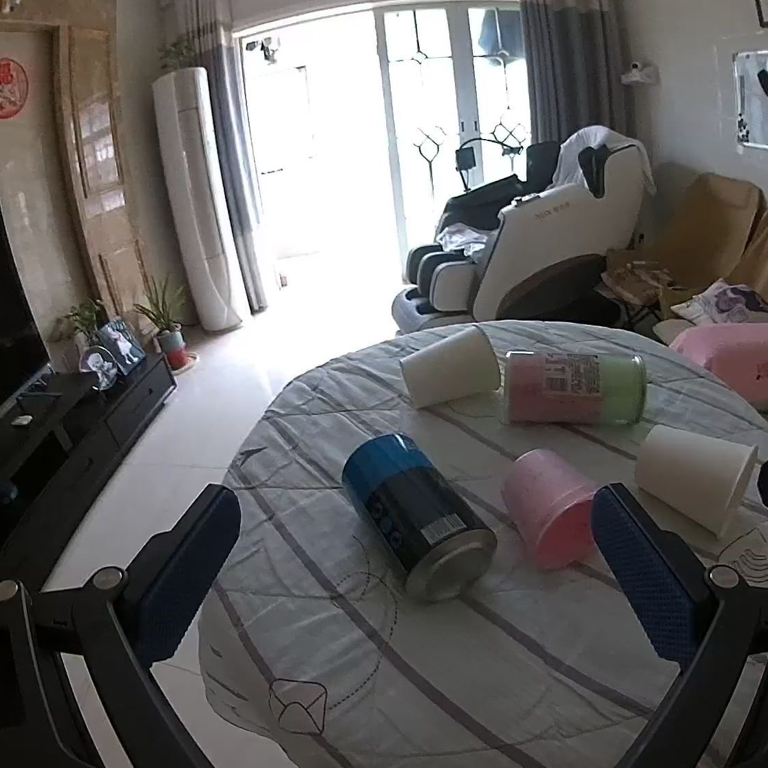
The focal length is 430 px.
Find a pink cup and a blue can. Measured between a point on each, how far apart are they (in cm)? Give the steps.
Pink cup: pixel (550, 518), depth ≈ 22.8 cm
Blue can: pixel (417, 521), depth ≈ 23.4 cm
Difference in the image plane ≈ 7.8 cm
Depth difference = 23.4 - 22.8 = 0.6 cm
Total distance = sqrt(difference in the image plane^2 + depth difference^2) = sqrt(7.8^2 + 0.6^2) = 7.8 cm
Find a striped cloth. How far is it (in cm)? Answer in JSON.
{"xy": [491, 654], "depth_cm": 20.2}
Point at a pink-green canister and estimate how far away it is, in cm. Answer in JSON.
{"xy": [574, 389], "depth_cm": 35.2}
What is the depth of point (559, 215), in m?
1.666
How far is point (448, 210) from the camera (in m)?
2.199
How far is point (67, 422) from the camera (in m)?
1.263
